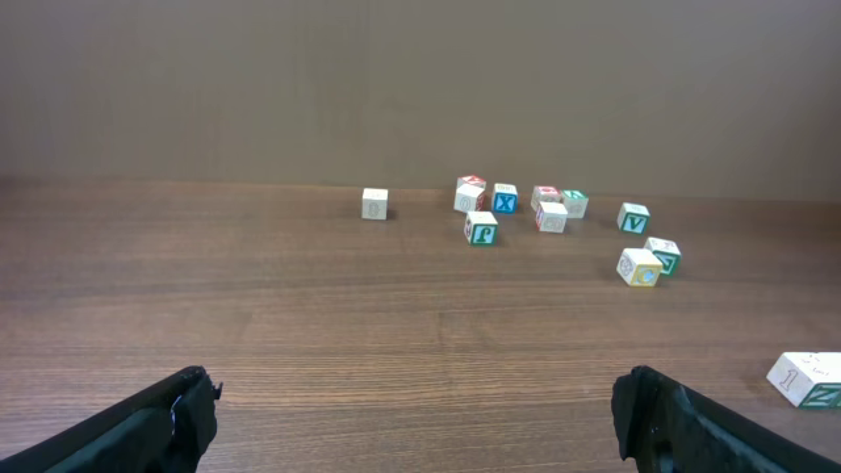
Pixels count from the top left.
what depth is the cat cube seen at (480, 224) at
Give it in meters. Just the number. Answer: 0.491
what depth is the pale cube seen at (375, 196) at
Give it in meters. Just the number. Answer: 0.526
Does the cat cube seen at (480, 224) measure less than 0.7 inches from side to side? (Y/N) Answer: N
